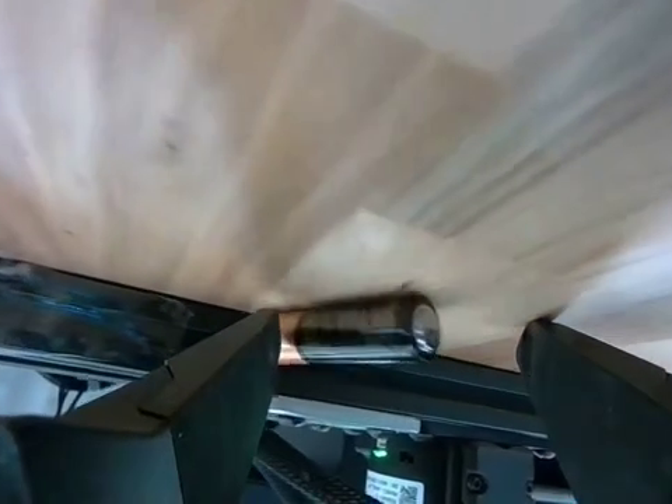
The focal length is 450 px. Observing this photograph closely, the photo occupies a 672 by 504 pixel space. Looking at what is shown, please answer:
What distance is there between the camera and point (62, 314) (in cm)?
13.2

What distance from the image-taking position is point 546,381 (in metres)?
0.090

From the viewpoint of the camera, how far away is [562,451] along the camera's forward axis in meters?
0.085

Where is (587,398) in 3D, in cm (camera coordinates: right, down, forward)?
(4.4, 2.6, 7.7)

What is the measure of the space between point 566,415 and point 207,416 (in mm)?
65

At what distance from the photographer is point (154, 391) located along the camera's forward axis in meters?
0.067

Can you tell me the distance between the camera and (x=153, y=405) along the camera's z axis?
63 mm

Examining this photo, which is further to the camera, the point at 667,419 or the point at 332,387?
the point at 332,387

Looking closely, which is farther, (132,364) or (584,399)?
(132,364)

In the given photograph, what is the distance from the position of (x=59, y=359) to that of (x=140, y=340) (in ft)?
0.071

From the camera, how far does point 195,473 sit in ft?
0.211

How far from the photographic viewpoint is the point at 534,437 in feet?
0.513

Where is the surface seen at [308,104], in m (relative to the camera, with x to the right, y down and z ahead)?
(-0.003, -0.015, 0.046)

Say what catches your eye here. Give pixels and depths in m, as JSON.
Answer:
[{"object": "single battery", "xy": [357, 325], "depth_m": 0.104}]

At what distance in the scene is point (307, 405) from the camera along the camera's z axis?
0.448 feet

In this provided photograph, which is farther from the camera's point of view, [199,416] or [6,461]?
[199,416]
